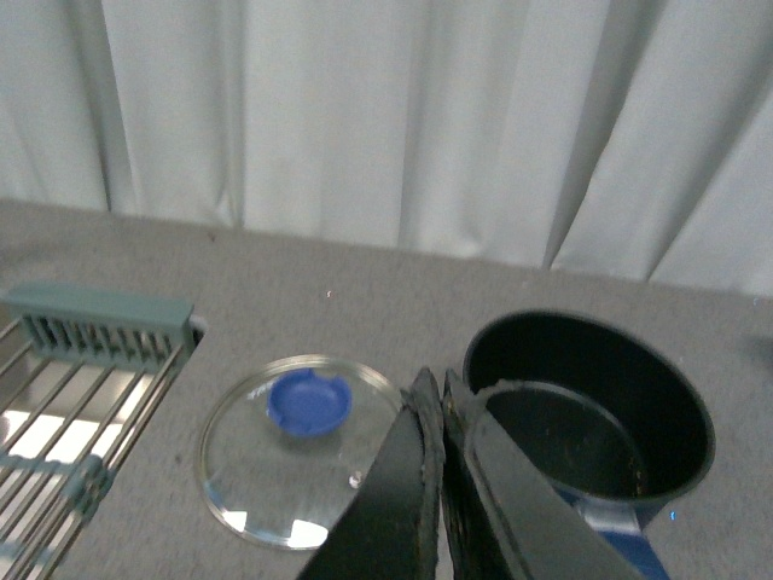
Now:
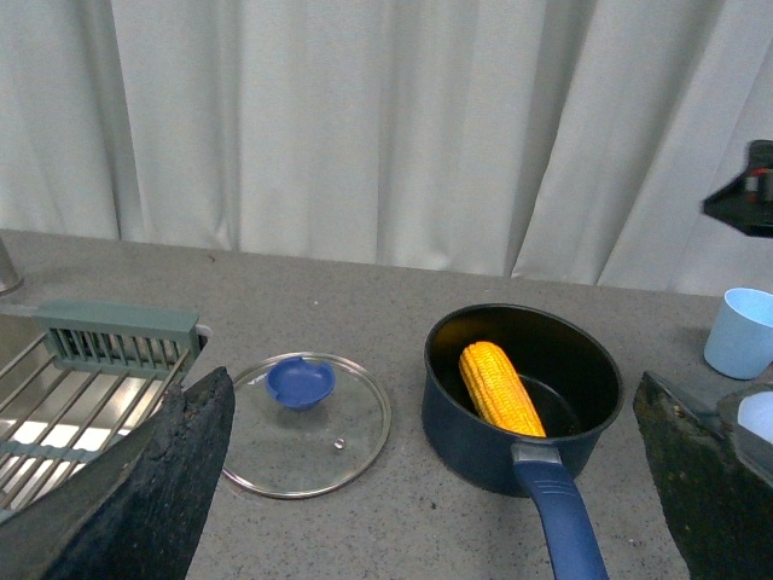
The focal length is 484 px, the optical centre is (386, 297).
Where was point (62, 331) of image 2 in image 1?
[37, 320]
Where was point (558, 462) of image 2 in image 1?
[636, 529]
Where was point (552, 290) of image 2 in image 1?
[598, 286]
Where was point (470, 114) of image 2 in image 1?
[520, 75]
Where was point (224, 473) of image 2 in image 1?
[214, 513]
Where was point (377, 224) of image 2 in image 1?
[401, 203]
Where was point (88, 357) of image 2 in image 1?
[69, 347]
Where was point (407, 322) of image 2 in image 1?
[434, 320]
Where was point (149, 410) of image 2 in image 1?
[131, 420]
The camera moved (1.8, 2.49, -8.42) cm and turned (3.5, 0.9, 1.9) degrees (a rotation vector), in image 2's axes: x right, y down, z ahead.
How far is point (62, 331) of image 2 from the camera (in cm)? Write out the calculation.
In image 1: (37, 320)
Lens distortion: small
Without the rotation = (37, 320) rotated by (-3.5, -0.9, -1.9) degrees = (25, 362)
Shift in x = 25 - 62 = -37 px
Pixels from centre = 25 - 386 = -361 px
Depth = (focal length * move right - pixels from centre * move ahead) / shift = (484 * 1.8 - (-361) * (-8.42)) / (-37) = (871.2 - 3039.62) / (-37) = -2168.42 / (-37) = 58.6 cm
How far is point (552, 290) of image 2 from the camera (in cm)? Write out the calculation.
In image 1: (598, 286)
Lens distortion: small
Without the rotation = (598, 286) rotated by (-3.5, -0.9, -1.9) degrees = (589, 309)
Shift in x = 589 - 552 = 37 px
Pixels from centre = 589 - 386 = 203 px
Depth = (focal length * move right - pixels from centre * move ahead) / shift = (484 * 1.8 - 203 * (-8.42)) / 37 = (871.2 - (-1709.26)) / 37 = 2580.46 / 37 = 69.7 cm
